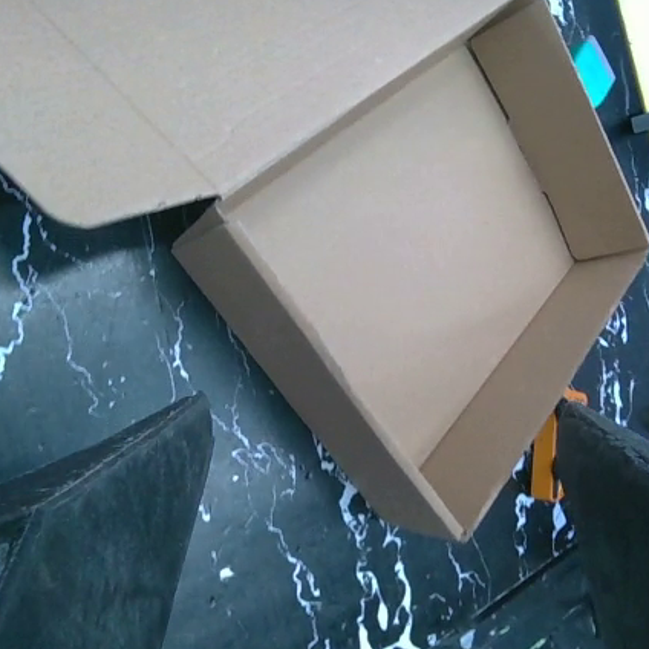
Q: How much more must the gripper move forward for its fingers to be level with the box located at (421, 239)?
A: 19.7 cm more.
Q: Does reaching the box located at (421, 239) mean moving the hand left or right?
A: Right for the box located at (421, 239).
